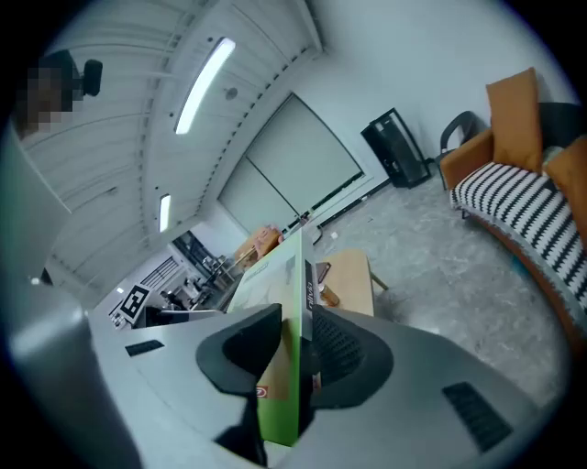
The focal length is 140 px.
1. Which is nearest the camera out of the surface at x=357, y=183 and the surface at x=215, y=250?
the surface at x=357, y=183
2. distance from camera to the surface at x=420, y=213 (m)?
1.23 m
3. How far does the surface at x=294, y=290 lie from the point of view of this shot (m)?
0.12 m
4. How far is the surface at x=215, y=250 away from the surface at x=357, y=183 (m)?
5.71 m
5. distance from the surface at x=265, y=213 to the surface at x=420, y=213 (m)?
3.56 m
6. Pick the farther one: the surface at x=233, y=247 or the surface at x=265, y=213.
the surface at x=233, y=247
